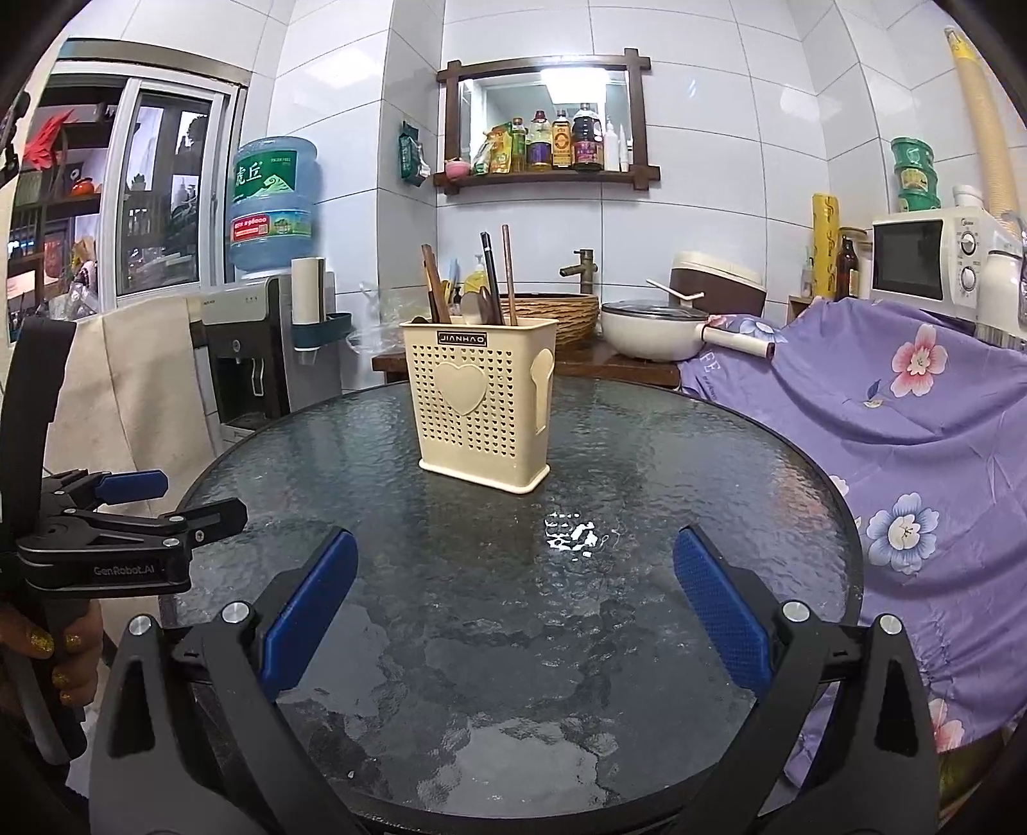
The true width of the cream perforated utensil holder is 13.7 cm.
